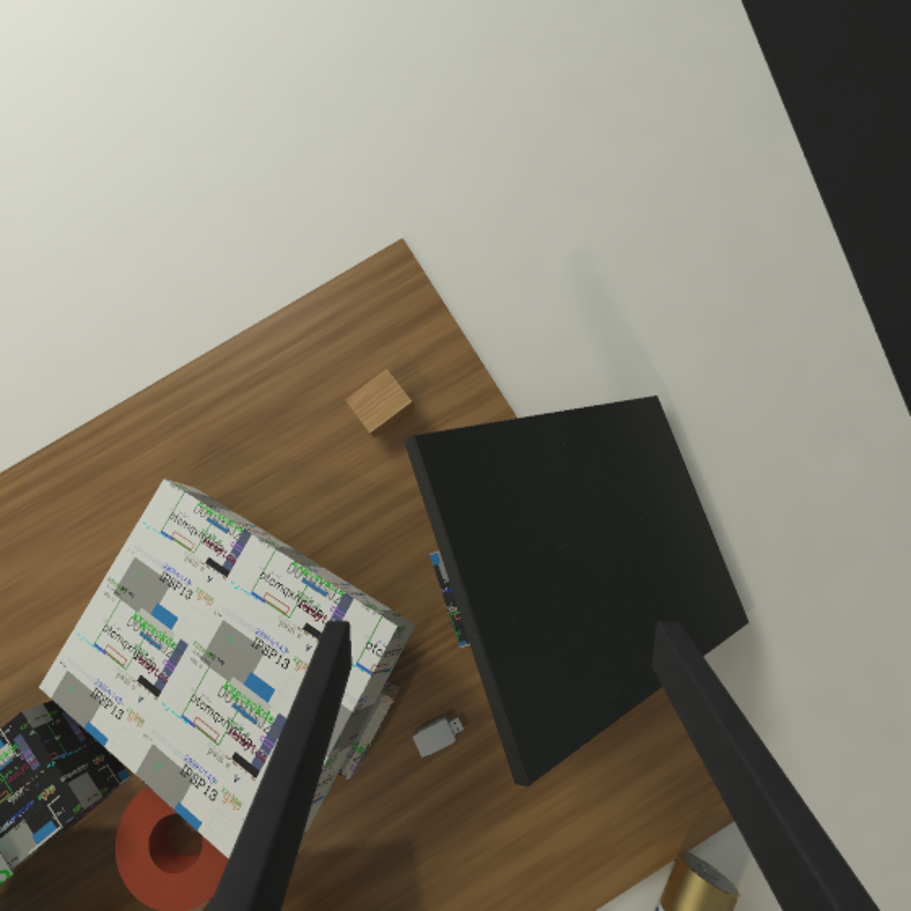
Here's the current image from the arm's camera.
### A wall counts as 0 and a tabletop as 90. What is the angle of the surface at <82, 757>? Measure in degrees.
0°.

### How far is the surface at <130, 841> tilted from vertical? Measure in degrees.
90°.

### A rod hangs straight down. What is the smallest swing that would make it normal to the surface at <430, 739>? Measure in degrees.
1°.

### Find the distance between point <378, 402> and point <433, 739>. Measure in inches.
8.2 inches.

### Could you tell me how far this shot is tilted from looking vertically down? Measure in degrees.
9°.

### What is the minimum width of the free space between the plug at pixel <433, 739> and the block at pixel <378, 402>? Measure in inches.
7.1 inches.

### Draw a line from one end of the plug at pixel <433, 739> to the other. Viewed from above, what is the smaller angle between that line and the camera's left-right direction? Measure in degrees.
26°.

